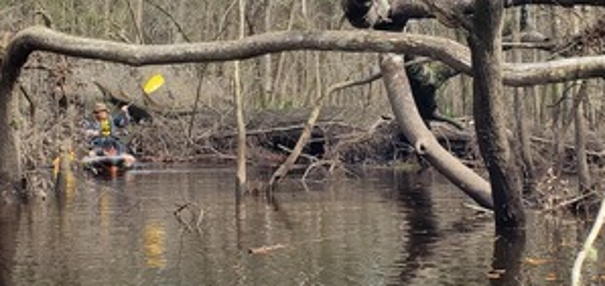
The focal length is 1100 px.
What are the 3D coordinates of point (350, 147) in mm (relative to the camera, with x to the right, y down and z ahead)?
(1065, 89, 24844)

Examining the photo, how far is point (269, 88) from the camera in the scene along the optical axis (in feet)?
114

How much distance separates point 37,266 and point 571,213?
7.55 m

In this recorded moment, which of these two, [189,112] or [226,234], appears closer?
[226,234]

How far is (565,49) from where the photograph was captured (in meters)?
12.9

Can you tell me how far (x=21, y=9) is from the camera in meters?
24.0

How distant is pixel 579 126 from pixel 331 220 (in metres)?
3.57

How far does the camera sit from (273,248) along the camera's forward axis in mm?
11828

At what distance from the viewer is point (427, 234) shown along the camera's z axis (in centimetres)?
1309

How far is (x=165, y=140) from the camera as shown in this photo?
28.4 meters

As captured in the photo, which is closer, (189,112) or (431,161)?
(431,161)

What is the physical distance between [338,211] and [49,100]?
7.94 meters

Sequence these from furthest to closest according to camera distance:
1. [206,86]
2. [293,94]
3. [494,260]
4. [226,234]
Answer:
[293,94]
[206,86]
[226,234]
[494,260]

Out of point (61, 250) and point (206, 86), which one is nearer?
point (61, 250)

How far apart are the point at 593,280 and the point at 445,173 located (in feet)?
16.5

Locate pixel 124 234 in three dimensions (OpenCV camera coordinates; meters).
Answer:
(-2.14, 1.10, 13.27)

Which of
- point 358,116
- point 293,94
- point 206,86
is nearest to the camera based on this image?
point 358,116

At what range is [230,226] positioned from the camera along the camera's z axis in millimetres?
14132

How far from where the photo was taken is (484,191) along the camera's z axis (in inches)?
561

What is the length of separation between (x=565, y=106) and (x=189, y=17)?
22.7 metres

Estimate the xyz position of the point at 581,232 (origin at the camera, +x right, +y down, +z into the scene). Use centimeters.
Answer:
(326, 104, 1310)

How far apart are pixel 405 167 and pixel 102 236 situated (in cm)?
1338

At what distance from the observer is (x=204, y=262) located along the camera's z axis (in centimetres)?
1089
